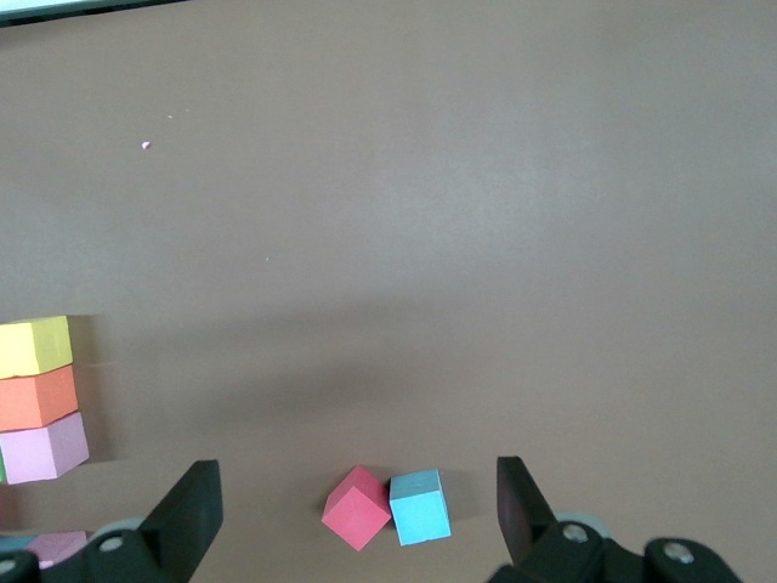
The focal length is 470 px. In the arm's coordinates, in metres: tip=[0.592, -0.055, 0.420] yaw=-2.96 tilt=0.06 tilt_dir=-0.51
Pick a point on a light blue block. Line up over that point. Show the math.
Light blue block: pixel (417, 498)
Spot straight below the gripper: (395, 314)
Offset right in the picture ≈ 0.026 m
Offset up in the picture ≈ -0.212 m
Picture right, in the arm's axes = (cos(yaw), sin(yaw)) = (cos(-2.96), sin(-2.96)) = (-0.984, -0.181)
Picture up, in the arm's axes = (-sin(yaw), cos(yaw)) = (0.181, -0.984)
Move = offset right × picture right + offset up × picture up = 0.026 × (-0.984, -0.181) + (-0.212) × (0.181, -0.984) = (-0.064, 0.204) m
New position = tip + move = (0.592, -0.055) + (-0.064, 0.204) = (0.528, 0.149) m
Distance to move = √((-0.064)² + 0.204²) = 0.214 m
Lined up to begin with (within 0.02 m)? 0.214 ≥ 0.02, so no
